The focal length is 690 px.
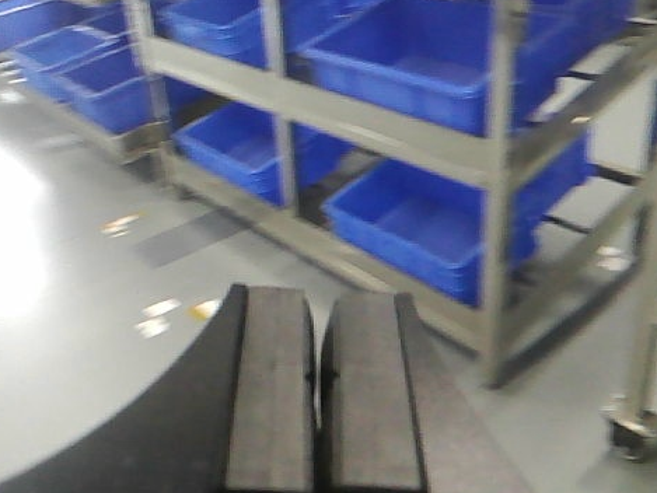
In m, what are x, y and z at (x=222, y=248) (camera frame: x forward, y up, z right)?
(2.019, -0.007, -0.313)

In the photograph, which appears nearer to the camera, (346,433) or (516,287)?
(346,433)

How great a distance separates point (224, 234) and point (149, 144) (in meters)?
0.54

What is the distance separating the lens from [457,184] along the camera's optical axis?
179.0 centimetres

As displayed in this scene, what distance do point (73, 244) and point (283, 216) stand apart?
2.119ft

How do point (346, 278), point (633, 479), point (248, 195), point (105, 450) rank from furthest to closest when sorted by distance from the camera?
point (248, 195) → point (346, 278) → point (633, 479) → point (105, 450)

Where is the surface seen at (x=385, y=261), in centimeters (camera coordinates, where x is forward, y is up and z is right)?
(169.4, -3.5, 13.7)

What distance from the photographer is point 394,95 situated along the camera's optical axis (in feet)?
4.81

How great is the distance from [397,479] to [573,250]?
171.8cm

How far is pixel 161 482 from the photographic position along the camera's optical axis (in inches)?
2.72

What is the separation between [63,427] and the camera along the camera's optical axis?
1.45 m

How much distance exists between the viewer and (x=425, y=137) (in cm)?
143.8

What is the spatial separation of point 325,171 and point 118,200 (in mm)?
734

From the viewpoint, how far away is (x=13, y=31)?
3.25 meters

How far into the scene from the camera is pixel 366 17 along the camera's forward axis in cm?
164.2

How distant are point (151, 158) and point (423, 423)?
8.550 ft

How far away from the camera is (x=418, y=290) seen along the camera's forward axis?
162.0cm

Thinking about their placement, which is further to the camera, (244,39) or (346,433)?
(244,39)

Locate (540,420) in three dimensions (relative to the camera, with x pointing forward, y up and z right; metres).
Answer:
(1.448, -0.345, 0.419)

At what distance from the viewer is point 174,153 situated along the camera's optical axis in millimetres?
2290

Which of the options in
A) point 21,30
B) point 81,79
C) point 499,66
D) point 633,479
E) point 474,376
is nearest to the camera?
point 499,66

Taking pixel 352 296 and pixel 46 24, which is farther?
pixel 46 24

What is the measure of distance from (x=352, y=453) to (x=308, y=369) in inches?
0.73
